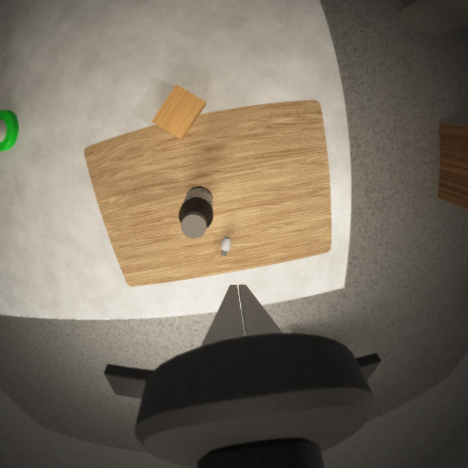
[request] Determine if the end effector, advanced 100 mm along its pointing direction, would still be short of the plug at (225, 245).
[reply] Yes
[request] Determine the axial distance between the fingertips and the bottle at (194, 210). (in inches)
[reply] 5.9 in
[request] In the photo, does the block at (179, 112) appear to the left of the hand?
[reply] Yes
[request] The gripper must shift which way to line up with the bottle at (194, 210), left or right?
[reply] Left
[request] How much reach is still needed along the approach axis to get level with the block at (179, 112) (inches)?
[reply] 9.4 in
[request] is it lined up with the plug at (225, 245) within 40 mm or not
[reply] No
